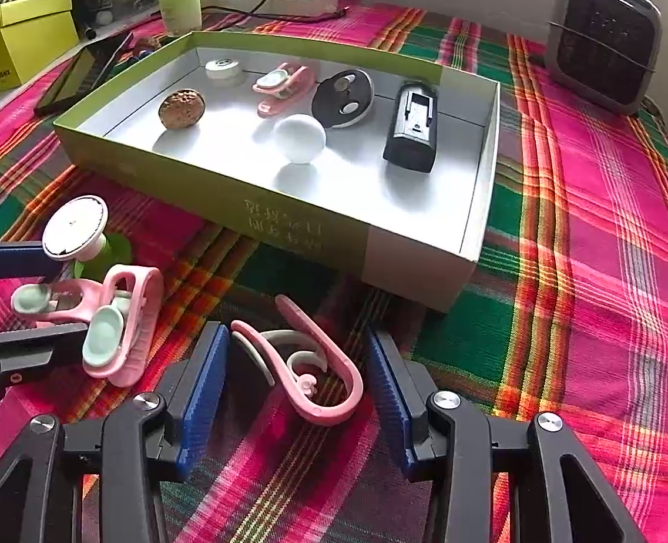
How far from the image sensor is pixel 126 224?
0.16 meters

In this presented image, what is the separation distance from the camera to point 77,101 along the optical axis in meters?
0.24

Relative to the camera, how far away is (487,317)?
0.14m

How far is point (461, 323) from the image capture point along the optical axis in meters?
0.14

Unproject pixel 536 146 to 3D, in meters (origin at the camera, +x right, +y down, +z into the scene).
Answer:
(0.140, -0.080, 0.207)

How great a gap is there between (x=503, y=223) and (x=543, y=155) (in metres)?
0.08

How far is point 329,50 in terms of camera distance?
0.693 ft

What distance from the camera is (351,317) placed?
13.7 centimetres

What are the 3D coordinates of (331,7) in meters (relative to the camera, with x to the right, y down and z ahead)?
(0.006, -0.325, 0.363)

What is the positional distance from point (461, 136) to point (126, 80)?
0.759 ft

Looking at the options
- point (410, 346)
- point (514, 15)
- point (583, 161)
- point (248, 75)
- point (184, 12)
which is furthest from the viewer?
point (514, 15)

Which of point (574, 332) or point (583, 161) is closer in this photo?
point (574, 332)

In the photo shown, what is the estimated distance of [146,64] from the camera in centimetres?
20.8

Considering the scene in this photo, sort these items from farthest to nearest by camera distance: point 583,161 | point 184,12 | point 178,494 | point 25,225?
point 184,12 > point 583,161 > point 25,225 > point 178,494

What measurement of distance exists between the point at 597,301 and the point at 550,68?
27.2 centimetres

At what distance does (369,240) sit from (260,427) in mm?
73

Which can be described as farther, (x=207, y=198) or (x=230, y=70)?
(x=230, y=70)

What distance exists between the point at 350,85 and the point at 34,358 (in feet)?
0.68

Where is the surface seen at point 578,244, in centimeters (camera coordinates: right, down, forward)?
(13.1, -1.1, 16.0)

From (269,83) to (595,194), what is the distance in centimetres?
21.9

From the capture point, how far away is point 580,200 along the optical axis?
0.18 metres

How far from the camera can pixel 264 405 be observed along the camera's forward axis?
117 mm

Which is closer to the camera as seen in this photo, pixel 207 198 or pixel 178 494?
pixel 178 494
